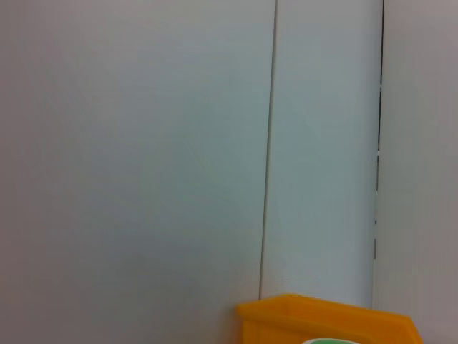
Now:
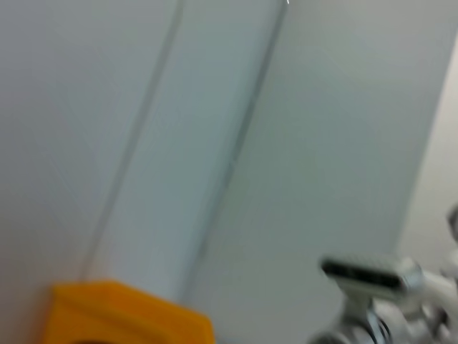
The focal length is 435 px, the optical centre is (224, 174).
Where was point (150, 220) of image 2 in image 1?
[310, 224]
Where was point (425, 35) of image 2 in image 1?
out of view
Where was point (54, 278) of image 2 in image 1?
[233, 298]
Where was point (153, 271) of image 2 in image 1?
[327, 278]
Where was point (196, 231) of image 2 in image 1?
[361, 228]
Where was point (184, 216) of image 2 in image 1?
[343, 215]
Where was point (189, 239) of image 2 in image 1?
[356, 238]
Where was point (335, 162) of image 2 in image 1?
out of view
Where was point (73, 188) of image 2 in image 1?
[228, 206]
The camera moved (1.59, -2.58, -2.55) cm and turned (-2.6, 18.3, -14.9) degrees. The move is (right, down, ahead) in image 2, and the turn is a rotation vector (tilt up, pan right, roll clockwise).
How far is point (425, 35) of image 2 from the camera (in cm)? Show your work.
Match in image 1: out of view, so can't triangulate
Depth by eye ≈ 92.5 cm
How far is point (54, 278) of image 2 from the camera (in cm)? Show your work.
Match in image 1: (233, 298)
Lens distortion: small
Without the rotation = (233, 298) rotated by (2.6, -18.3, 14.9) degrees = (60, 263)
Disparity in y = 263 - 278 = -15 px
Pixels from centre = 263 - 174 = 89 px
Depth = (focal length · move down - pixels from centre · move ahead) / disparity = (435 · (-2.58) - 89 · (-2.55)) / (-15) = (-1122.3 - (-226.95)) / (-15) = -895.35 / (-15) = 59.7 cm
